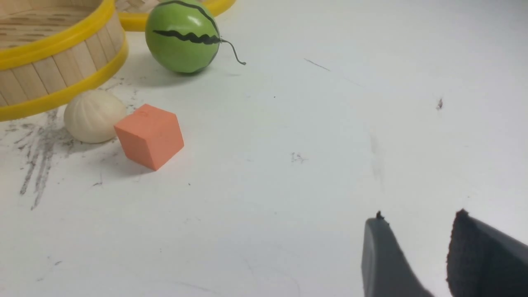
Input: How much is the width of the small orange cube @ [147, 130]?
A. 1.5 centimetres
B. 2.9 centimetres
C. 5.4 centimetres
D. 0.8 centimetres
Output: C
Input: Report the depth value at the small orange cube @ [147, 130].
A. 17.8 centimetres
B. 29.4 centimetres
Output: B
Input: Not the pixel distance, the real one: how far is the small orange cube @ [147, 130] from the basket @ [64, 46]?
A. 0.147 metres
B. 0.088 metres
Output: A
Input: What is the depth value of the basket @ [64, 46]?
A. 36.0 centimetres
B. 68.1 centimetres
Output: A
